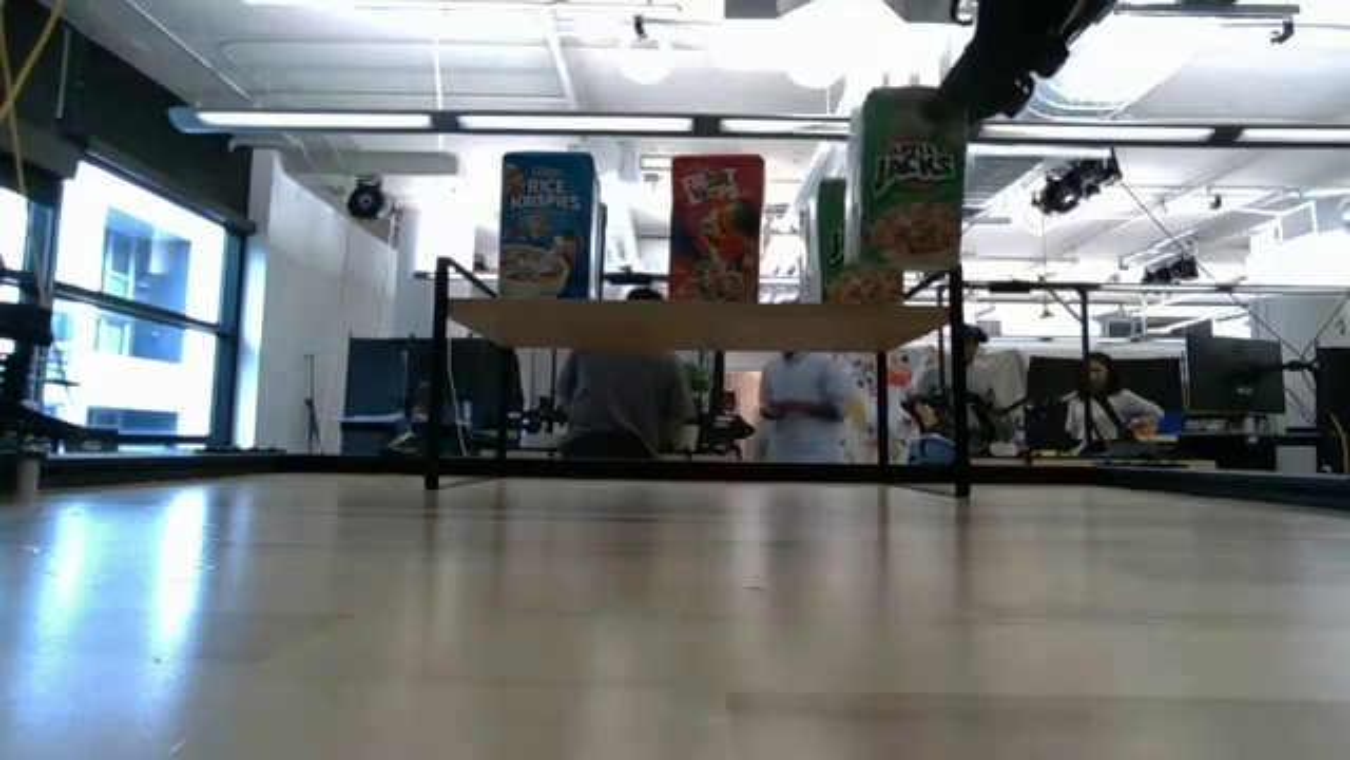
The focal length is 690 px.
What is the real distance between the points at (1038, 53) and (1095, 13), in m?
0.07
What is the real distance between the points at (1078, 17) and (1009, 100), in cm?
9.6
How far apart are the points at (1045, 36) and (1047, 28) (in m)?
0.005
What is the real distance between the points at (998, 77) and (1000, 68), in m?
0.005
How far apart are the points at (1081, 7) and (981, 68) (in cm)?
7.4
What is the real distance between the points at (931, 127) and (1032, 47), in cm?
8.8
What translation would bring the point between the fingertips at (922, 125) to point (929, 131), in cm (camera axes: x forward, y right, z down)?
1.3, 0.9, 0.0
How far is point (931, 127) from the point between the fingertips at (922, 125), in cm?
1.7
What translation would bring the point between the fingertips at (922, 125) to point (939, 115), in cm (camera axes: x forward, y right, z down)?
-2.2, 0.4, 0.1
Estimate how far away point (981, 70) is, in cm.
46.7
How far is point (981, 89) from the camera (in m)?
0.47
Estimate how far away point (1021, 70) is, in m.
0.45
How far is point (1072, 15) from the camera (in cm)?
40.0
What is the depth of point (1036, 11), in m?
0.44
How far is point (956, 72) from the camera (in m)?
0.47
